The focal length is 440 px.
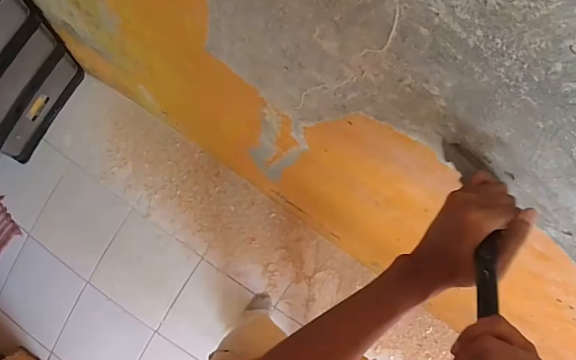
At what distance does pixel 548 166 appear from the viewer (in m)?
0.346

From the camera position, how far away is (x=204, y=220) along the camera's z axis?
1.455 m

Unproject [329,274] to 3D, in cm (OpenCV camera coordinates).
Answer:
(14.5, 33.3, 150.6)

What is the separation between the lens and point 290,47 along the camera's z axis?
19.52 inches

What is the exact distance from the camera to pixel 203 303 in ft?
4.614

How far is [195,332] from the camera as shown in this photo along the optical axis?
139.0cm

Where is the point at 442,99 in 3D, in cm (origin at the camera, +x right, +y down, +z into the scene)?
(14.1, -8.1, 39.0)

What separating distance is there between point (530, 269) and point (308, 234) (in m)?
0.956

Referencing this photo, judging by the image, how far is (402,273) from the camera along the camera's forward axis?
0.402 m

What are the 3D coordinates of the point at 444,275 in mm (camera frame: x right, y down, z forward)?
(144, 85, 376)

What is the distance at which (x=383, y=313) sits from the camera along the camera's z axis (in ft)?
1.241

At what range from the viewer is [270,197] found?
1.448 m

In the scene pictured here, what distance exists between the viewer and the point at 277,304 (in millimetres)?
1437
